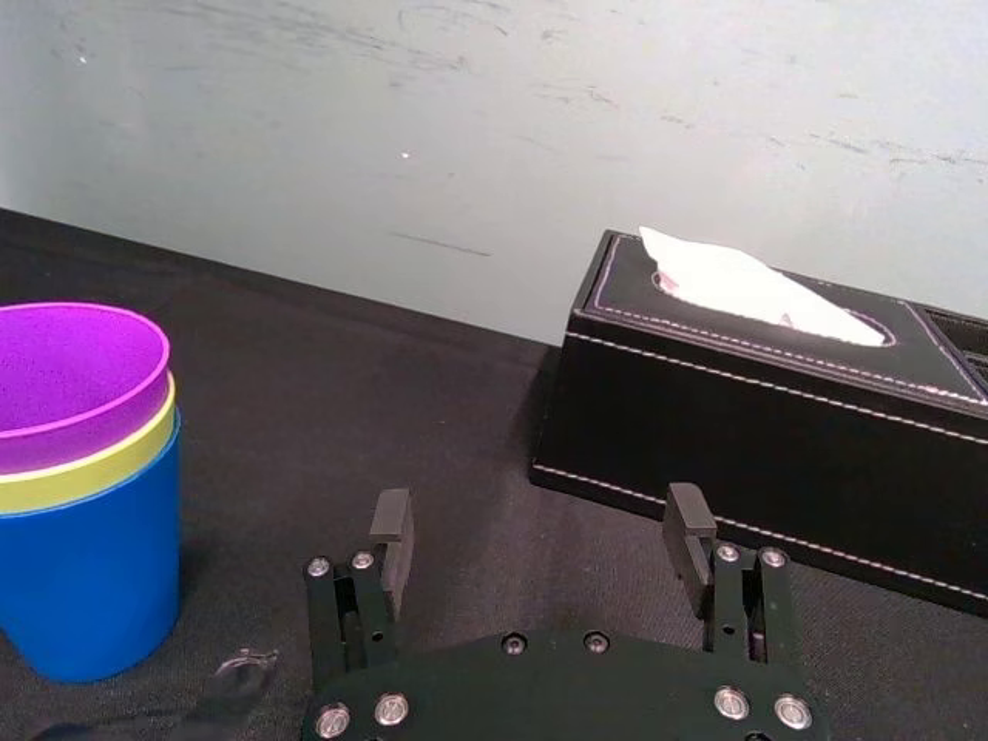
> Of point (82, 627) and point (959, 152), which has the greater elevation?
point (959, 152)
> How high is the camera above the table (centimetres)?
19.8
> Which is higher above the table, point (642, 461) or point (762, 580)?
point (762, 580)
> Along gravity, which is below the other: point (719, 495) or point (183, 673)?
point (183, 673)
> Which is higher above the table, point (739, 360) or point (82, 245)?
point (739, 360)
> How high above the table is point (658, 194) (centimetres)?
5.8
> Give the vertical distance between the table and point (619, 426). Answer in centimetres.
4.7
